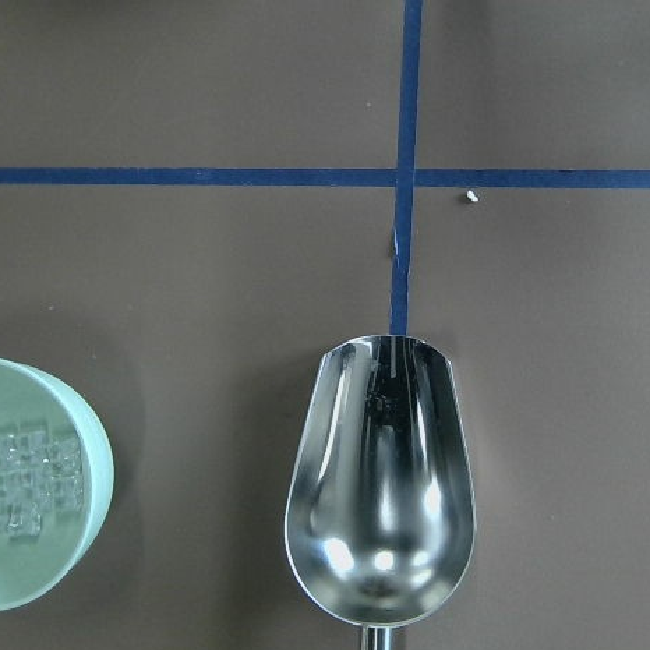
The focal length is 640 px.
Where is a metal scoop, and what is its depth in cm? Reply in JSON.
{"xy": [378, 519], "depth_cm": 33.4}
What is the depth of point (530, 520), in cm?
35.4
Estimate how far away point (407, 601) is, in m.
0.320
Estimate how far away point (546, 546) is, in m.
0.353
